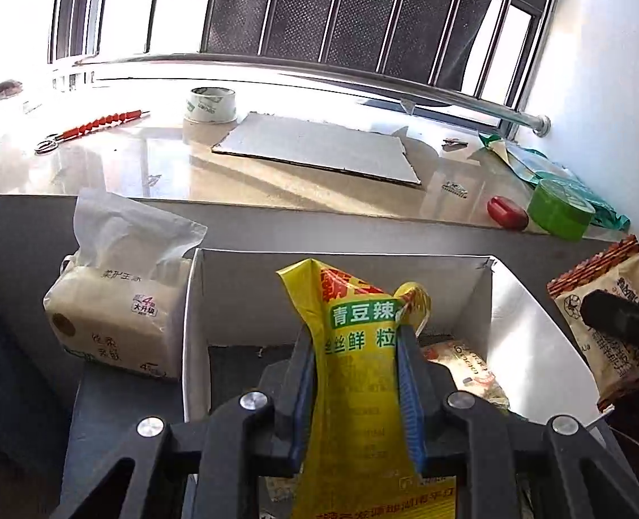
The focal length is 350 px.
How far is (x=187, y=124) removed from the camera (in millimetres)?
490

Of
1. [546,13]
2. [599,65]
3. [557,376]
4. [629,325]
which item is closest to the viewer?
[629,325]

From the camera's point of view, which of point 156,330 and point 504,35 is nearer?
point 156,330

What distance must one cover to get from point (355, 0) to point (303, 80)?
0.21 m

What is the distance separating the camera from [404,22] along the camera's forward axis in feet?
1.93

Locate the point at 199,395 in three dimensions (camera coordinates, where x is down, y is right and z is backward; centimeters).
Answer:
(8.8, -7.9, -20.5)

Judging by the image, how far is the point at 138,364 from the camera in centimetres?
26.9

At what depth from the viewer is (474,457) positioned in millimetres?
60

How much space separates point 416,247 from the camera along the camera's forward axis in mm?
384

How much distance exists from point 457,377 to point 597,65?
801 mm

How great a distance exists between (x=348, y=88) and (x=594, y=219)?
565 mm

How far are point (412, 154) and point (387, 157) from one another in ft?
0.26

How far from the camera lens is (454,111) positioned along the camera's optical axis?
0.80 meters

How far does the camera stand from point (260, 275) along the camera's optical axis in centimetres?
28.4

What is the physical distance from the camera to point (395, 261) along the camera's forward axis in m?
0.30

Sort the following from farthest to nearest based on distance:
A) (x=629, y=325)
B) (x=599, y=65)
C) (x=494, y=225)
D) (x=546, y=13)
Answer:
1. (x=546, y=13)
2. (x=599, y=65)
3. (x=494, y=225)
4. (x=629, y=325)

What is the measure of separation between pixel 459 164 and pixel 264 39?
45.7 cm

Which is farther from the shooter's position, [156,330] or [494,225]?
[494,225]

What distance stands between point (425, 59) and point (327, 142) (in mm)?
368

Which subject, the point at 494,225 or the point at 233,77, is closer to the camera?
the point at 494,225

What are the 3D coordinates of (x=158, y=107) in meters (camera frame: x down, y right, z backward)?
(-0.269, -0.299, -0.542)

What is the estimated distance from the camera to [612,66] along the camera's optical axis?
0.48 meters

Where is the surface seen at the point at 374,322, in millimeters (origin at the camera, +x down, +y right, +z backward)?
(21, 18, -116)
